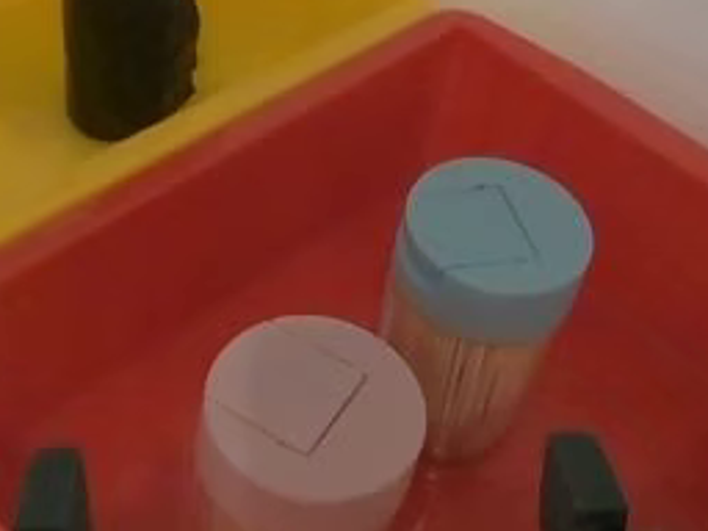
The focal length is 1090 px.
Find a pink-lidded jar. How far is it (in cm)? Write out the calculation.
Pixel: (308, 441)
Edges: (198, 467), (399, 501)
Apparent size = √((399 − 198)² + (501 − 467)²) = 204 px
Real size ≈ 4.5 cm
Depth = focal length × real size / apparent size = 1090 × 4.5 / 204 = 24.0 cm
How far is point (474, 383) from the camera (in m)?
0.299
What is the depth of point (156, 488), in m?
0.322
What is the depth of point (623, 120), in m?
0.358
